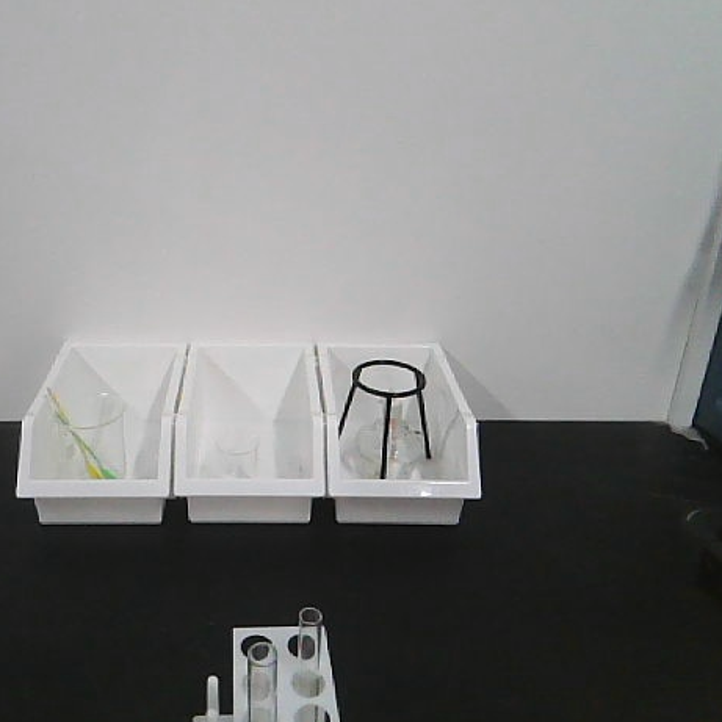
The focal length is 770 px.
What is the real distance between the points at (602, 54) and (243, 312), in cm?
49.2
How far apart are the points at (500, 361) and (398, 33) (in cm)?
41.6
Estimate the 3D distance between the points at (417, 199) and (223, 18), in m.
0.293
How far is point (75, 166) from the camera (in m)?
0.880
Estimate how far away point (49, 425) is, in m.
0.833
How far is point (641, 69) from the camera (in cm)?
83.9
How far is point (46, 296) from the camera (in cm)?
94.0
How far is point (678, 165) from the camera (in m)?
0.883
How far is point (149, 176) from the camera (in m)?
0.882
